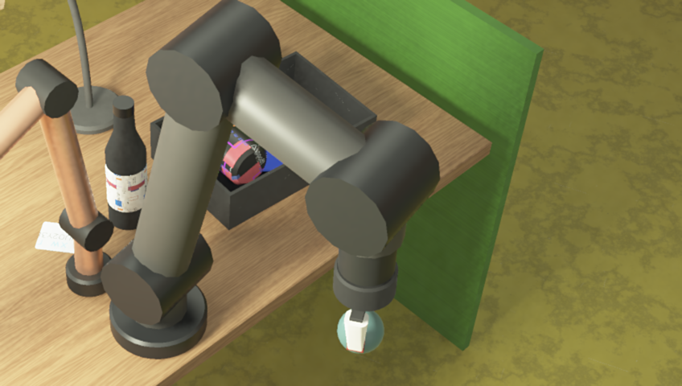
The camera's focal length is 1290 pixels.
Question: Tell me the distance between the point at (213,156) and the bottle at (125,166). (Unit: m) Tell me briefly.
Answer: I'd say 0.38 meters.

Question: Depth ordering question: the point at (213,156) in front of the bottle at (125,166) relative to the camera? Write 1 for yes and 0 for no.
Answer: 1

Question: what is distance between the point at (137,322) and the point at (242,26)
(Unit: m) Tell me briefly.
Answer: Somewhere around 0.55 meters.

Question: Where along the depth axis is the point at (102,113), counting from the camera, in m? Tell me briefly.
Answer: Close to 2.09 meters.

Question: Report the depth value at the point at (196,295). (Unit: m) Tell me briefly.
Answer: Somewhere near 1.82 meters.

